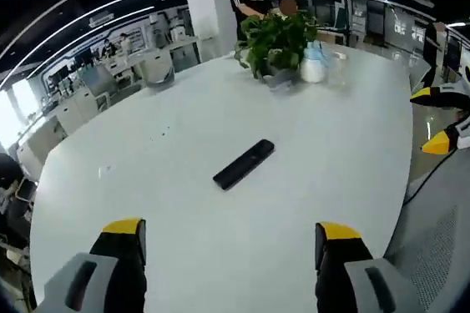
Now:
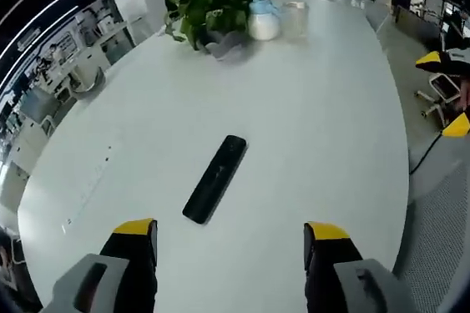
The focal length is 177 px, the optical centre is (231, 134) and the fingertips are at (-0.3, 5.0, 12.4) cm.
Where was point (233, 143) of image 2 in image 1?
[265, 144]
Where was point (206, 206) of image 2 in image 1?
[232, 179]
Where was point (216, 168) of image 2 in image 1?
[248, 156]
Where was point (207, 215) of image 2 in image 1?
[230, 184]
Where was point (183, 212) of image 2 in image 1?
[213, 178]
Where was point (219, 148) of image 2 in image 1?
[253, 145]
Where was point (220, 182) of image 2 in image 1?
[247, 166]
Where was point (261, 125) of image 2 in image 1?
[291, 140]
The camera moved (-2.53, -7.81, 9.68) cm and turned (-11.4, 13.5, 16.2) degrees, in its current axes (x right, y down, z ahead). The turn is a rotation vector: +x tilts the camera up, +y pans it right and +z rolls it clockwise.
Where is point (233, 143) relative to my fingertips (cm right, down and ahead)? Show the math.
Match in image 1: (265, 144)
Lens distortion: small
With the camera's turn undone = (265, 144) rotated by (11.4, -13.5, -16.2) degrees = (220, 105)
Shift in y = 105 − 143 = -38 px
Pixels from centre = 105 − 134 = -29 px
Depth = (focal length × move down − pixels from centre × move ahead) ÷ shift = (177 × (-7.81) − (-29) × 9.68) ÷ (-38) = (-1382.37 − (-280.72)) ÷ (-38) = -1101.65 ÷ (-38) = 29.0 cm
Right of the camera = (x − centre x) × depth ÷ focal length = (233 − 231) × 29.0 ÷ 177 = 0.3 cm
Down from the camera = (y − centre y) × depth ÷ focal length = (143 − 134) × 29.0 ÷ 177 = 1.5 cm
Offset = (right, down, depth) − fingertips = (0.3, 1.5, 29.0) − (-0.3, 5.0, 12.4) = (0.6, -3.5, 16.6) cm
Between the fingers? no
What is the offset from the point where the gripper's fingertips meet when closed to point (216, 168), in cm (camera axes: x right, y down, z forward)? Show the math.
Match in image 1: (248, 156)
Lens distortion: small
With the camera's turn undone = (248, 156) rotated by (11.4, -13.5, -16.2) degrees = (207, 121)
Shift in y = 121 − 168 = -47 px
Pixels from centre = 121 − 134 = -13 px
Depth = (focal length × move down − pixels from centre × move ahead) ÷ shift = (177 × (-7.81) − (-13) × 9.68) ÷ (-47) = (-1382.37 − (-125.84)) ÷ (-47) = -1256.53 ÷ (-47) = 26.7 cm
Right of the camera = (x − centre x) × depth ÷ focal length = (216 − 231) × 26.7 ÷ 177 = -2.3 cm
Down from the camera = (y − centre y) × depth ÷ focal length = (168 − 134) × 26.7 ÷ 177 = 5.1 cm
Offset = (right, down, depth) − fingertips = (-2.3, 5.1, 26.7) − (-0.3, 5.0, 12.4) = (-2.0, 0.1, 14.3) cm
Between the fingers? no
